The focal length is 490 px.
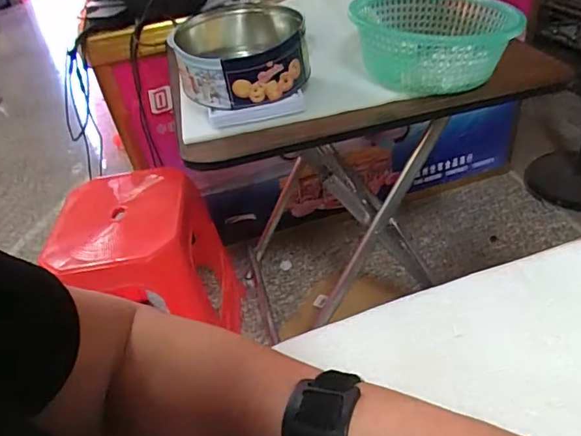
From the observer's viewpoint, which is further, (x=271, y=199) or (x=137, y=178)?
(x=271, y=199)

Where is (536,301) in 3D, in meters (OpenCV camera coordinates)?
(0.171, 0.058, 0.332)

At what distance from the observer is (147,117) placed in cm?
126.8

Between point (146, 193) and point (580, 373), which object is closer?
point (580, 373)

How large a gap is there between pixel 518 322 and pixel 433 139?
0.525 meters

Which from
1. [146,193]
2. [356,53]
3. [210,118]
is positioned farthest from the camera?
[146,193]

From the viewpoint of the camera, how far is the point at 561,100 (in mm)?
1605

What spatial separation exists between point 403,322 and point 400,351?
0.021 meters

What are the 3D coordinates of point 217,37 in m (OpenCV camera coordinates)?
(-0.122, -0.303, 0.818)

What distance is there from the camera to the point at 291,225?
61.11 inches

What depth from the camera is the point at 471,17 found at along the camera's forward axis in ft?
2.578

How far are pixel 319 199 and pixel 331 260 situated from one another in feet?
0.650

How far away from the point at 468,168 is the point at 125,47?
112.6cm

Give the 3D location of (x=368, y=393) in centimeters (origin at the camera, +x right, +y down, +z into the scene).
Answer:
(4.2, 9.4, 26.0)

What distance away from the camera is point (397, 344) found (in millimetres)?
337

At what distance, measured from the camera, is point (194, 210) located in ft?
4.271

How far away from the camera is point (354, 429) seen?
0.249m

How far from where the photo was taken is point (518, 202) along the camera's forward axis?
1582 mm

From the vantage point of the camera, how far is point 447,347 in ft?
1.071

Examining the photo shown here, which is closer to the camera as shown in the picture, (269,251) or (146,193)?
(146,193)

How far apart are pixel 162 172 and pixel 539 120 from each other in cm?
128.8

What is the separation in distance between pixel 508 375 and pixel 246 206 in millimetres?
1182

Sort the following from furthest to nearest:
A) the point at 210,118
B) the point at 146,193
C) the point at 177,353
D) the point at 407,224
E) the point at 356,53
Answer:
the point at 407,224 → the point at 146,193 → the point at 356,53 → the point at 210,118 → the point at 177,353
